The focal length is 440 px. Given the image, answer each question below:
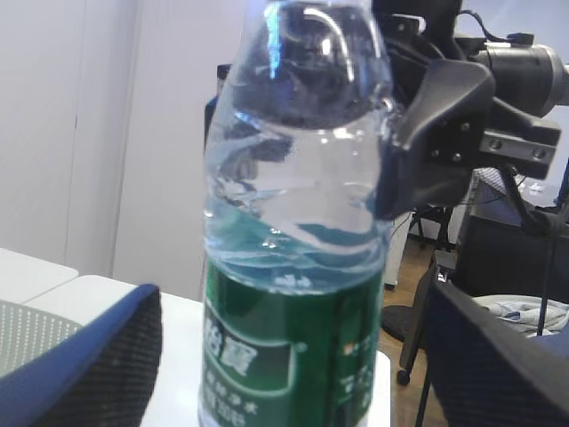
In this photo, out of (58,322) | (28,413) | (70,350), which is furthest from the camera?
(58,322)

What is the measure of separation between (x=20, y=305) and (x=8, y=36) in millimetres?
1027

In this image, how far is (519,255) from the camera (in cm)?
183.7

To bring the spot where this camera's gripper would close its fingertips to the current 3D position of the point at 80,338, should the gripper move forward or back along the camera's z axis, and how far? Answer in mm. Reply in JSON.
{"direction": "back", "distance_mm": 32}

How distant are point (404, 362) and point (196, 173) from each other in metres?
1.440

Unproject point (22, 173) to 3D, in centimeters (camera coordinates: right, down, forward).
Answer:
(-87.1, -8.3, 146.4)

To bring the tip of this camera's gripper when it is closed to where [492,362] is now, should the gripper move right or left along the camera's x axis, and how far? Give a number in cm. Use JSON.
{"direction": "right", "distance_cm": 3.7}

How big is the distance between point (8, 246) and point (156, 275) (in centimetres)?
73.0

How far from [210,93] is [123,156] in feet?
1.821

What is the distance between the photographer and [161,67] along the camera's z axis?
185.8cm

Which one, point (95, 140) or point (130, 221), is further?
point (130, 221)

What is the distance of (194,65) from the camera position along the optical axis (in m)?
1.805

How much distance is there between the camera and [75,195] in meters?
1.774

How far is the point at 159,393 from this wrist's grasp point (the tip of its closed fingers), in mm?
509

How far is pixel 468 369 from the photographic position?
0.308 ft

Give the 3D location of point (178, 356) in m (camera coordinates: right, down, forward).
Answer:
(-0.155, 0.228, 0.637)

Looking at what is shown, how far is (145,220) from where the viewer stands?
2068 millimetres

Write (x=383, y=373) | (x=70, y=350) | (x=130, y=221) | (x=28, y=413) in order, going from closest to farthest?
(x=28, y=413)
(x=70, y=350)
(x=383, y=373)
(x=130, y=221)

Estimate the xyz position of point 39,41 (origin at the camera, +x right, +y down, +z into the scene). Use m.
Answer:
(-0.765, -0.491, 1.374)

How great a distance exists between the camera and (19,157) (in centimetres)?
142.6

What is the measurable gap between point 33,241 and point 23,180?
255 millimetres

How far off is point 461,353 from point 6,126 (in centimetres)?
155.0

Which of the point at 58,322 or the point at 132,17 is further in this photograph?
the point at 132,17

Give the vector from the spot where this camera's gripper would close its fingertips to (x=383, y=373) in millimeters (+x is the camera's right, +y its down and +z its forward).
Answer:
(154, 244, 575)

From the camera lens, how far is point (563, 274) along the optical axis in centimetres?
175.9

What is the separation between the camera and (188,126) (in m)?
1.880

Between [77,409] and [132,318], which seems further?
[132,318]
